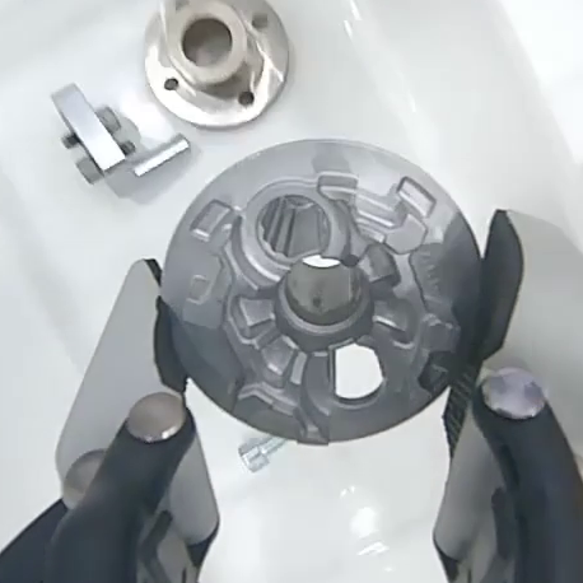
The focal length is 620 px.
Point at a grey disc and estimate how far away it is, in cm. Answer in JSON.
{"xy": [321, 341], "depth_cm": 11.2}
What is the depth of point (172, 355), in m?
0.110
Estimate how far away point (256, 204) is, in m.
0.112
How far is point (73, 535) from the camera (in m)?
0.072
